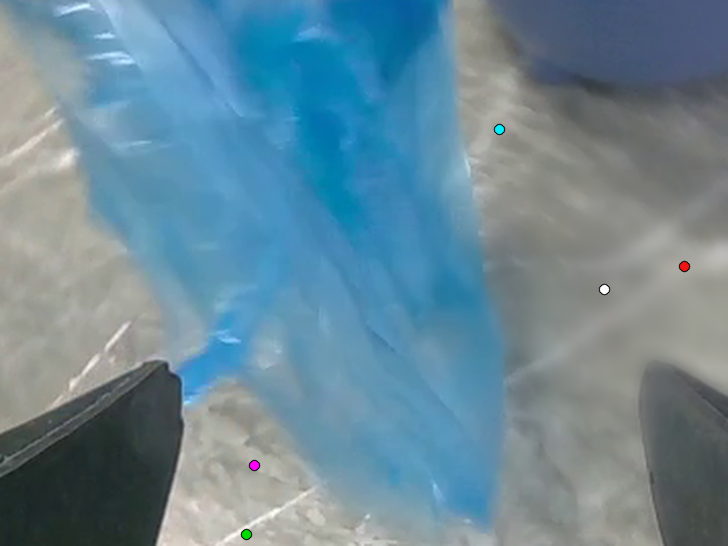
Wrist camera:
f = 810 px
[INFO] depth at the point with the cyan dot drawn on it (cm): 44.6
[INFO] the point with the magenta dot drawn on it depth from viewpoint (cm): 40.8
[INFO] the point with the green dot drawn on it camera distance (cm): 39.5
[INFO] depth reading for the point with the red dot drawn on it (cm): 39.3
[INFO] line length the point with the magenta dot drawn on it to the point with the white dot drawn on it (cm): 19.7
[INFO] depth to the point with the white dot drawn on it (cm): 39.8
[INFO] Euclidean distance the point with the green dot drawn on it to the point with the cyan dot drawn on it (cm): 25.1
